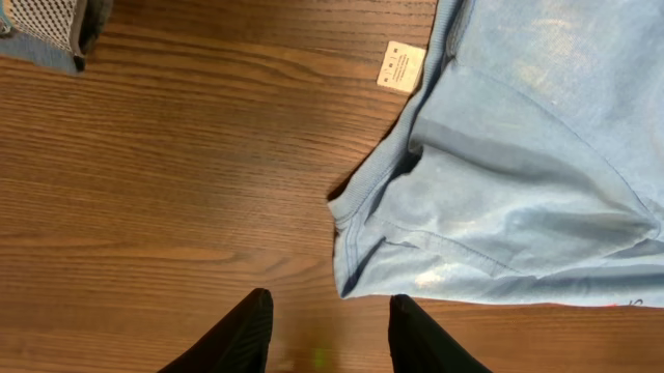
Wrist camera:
the small white tag @ <405, 56>_width - 2.4 cm.
depth of the blue fabric @ <513, 219> - 26.3 cm.
